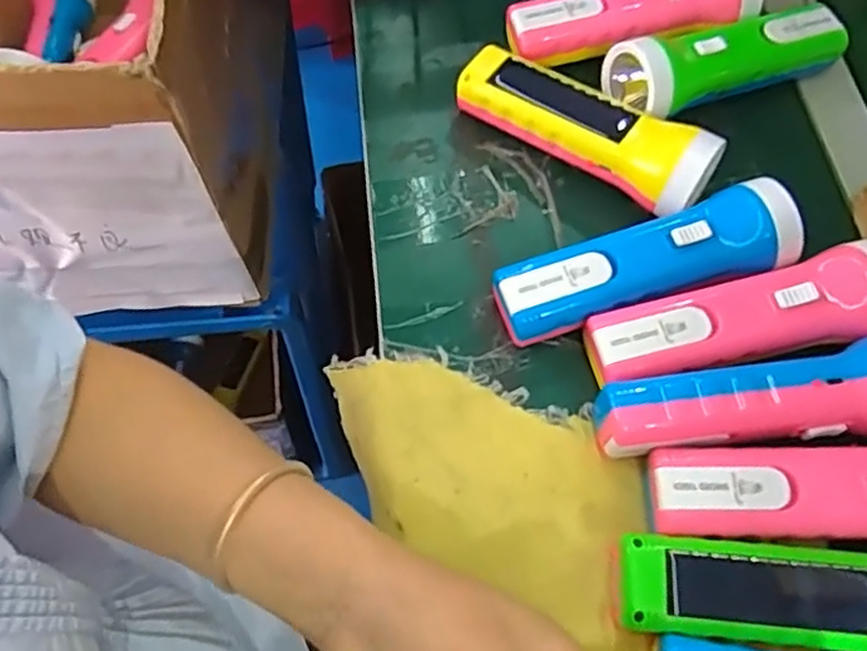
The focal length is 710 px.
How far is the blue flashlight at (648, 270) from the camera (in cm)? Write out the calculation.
Edges: (498, 308), (800, 213)
Physical span ≈ 17.6 cm
Span in pixels = sqrt((800 - 498)^2 + (308 - 213)^2) = 317 px
Distance = focal length * physical span / span in pixels = 710 * 17.6 / 317 = 39.4 cm
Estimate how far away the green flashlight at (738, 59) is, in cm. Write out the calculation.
Edges: (601, 87), (848, 40)
Physical span ≈ 16.2 cm
Span in pixels = sqrt((848 - 601)^2 + (87 - 40)^2) = 251 px
Distance = focal length * physical span / span in pixels = 710 * 16.2 / 251 = 45.8 cm
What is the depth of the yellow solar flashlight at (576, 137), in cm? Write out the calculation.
Edges: (464, 65), (706, 185)
Physical span ≈ 16.5 cm
Span in pixels = sqrt((706 - 464)^2 + (185 - 65)^2) = 270 px
Distance = focal length * physical span / span in pixels = 710 * 16.5 / 270 = 43.4 cm
